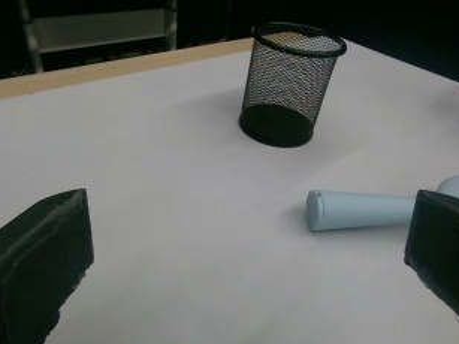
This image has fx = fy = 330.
1. What is the maximum extent of the cup seen at column 295, row 54 (m)? Format: JSON
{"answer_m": 0.128}
2. will need to grip the cup seen at column 295, row 54, how wide is it
Measure in m. Format: JSON
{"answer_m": 0.074}
3. Can you tell how far the cup seen at column 295, row 54 is from the camera (m)? Format: JSON
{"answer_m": 0.272}
